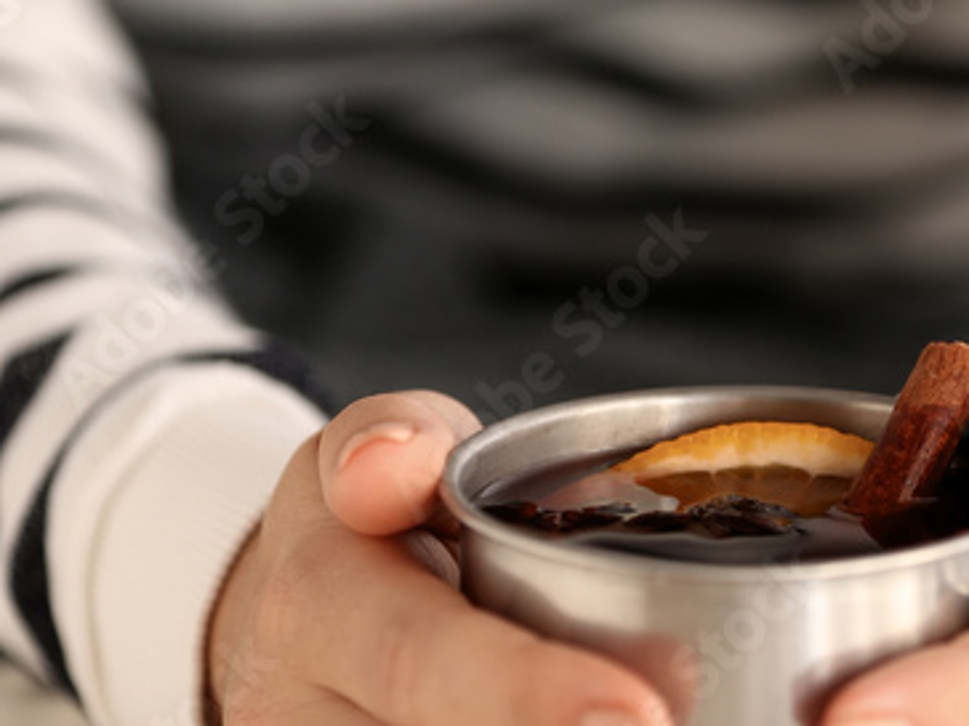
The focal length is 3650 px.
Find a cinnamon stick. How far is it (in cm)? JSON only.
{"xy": [919, 434], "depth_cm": 53.3}
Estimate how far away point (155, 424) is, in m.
0.637
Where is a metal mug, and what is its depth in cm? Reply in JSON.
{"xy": [773, 706], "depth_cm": 50.5}
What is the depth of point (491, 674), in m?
0.521
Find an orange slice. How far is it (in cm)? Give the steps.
Location: (752, 464)
Opposite edges: (610, 466), (866, 461)
Apparent size = √((866 - 610)² + (466 - 461)²) = 256 px
Real size ≈ 3.8 cm
Distance from the camera = focal length · real size / apparent size = 3650 · 3.8 / 256 = 54.2 cm
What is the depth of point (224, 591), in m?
0.612
